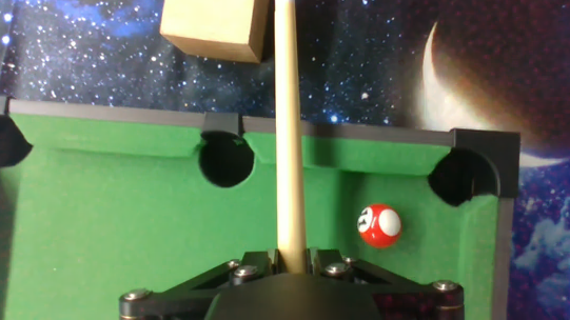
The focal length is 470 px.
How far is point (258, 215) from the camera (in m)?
0.296
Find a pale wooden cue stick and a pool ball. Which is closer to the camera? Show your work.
Pale wooden cue stick: pixel (291, 234), depth ≈ 16.7 cm
Pool ball: pixel (379, 226), depth ≈ 26.8 cm
Comparison: 16.7 < 26.8
Closer to the camera: pale wooden cue stick
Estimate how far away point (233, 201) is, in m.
0.297
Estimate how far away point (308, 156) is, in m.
0.281
